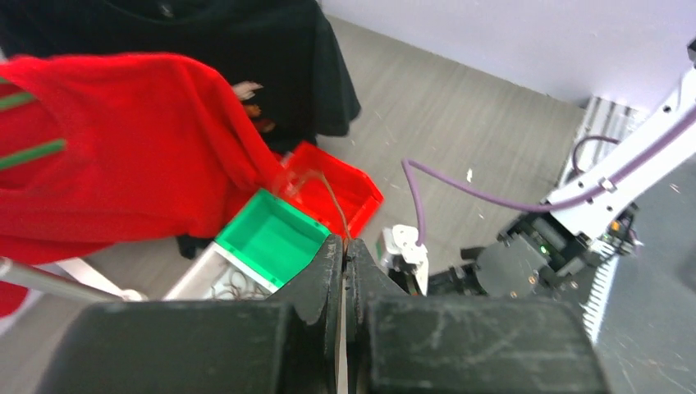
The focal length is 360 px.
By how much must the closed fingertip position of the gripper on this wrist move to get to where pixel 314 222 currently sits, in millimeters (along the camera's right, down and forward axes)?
(-52, 20, 439)

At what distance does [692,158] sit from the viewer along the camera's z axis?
0.690 meters

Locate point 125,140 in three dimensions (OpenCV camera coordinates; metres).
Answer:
(-0.234, -0.062, 0.371)

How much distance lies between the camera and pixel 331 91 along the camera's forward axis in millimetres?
509

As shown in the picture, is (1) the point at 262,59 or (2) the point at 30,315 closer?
(1) the point at 262,59

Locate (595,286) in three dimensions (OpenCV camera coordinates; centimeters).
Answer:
(41.5, 14.6, 58.8)

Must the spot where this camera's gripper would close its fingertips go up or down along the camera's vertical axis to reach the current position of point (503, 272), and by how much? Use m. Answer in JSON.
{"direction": "down", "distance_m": 0.051}

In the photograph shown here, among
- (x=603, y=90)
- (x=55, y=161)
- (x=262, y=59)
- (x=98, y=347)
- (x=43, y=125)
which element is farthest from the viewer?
(x=603, y=90)

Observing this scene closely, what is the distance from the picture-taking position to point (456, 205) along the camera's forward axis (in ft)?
2.212

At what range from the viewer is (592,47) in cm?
69.4

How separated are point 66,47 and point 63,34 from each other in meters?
0.017

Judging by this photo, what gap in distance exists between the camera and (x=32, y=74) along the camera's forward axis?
28.3 cm

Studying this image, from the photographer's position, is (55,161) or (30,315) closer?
(55,161)

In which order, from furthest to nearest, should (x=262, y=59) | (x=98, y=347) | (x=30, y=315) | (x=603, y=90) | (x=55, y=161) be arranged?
1. (x=603, y=90)
2. (x=30, y=315)
3. (x=262, y=59)
4. (x=55, y=161)
5. (x=98, y=347)

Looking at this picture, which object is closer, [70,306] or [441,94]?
[70,306]

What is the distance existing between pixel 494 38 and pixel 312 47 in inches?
20.34

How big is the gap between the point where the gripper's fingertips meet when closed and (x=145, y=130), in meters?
0.318

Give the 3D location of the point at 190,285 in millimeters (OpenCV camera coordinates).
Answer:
(-251, 138, 565)

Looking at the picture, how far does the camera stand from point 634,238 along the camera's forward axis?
0.620 m

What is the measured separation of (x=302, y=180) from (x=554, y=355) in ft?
2.210

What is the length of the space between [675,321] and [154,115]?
2.605 ft

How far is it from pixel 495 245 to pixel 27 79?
43.0 cm

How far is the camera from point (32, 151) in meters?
0.350

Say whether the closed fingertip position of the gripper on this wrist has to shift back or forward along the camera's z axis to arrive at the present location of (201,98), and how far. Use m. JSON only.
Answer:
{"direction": "forward", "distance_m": 0.221}

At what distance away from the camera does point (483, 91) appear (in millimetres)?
805

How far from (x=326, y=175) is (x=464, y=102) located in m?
0.362

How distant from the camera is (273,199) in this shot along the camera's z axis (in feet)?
1.992
